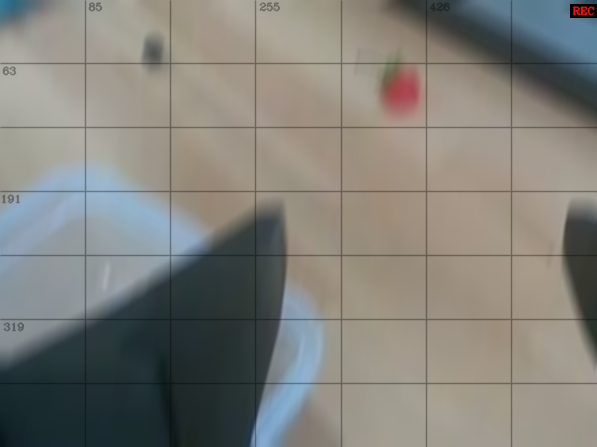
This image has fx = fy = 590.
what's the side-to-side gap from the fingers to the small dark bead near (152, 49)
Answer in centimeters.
It's 18.5 cm left.

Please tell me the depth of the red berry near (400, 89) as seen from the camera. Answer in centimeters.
Maybe 41.0 cm.

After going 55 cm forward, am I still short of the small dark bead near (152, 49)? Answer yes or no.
no

